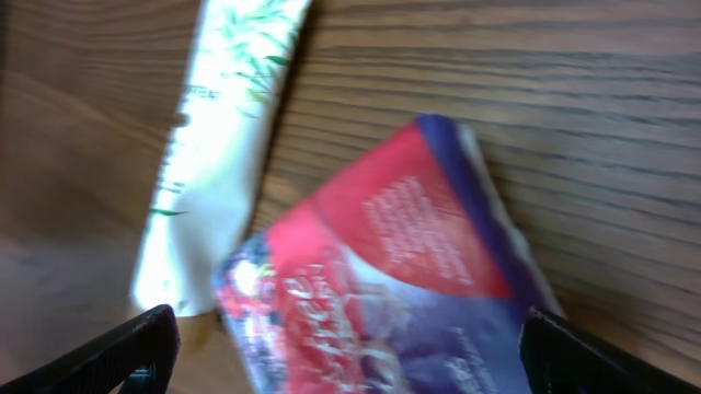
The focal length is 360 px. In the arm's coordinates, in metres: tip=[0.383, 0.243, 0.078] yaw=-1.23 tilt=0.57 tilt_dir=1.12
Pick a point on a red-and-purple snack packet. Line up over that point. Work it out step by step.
Red-and-purple snack packet: pixel (378, 293)
Going straight down, the gripper lands at: (375, 301)
Offset right in the image ≈ 0.001 m
Offset up in the image ≈ 0.003 m
Image right, in the arm's axes = (cos(yaw), sin(yaw)) = (cos(-1.23), sin(-1.23)) = (0.334, -0.942)
Image up, in the arm's axes = (-sin(yaw), cos(yaw)) = (0.942, 0.334)
Move = offset right · image right + offset up · image up = 0.001 · (0.334, -0.942) + 0.003 · (0.942, 0.334) = (0.003, 0.000) m
Goal = tip + move = (0.383, 0.243) + (0.003, 0.000) = (0.386, 0.243) m
Distance to move = √(0.003² + 0.000²) = 0.003 m
Lined up before the move (within 0.02 m)? 0.003 < 0.02, so yes
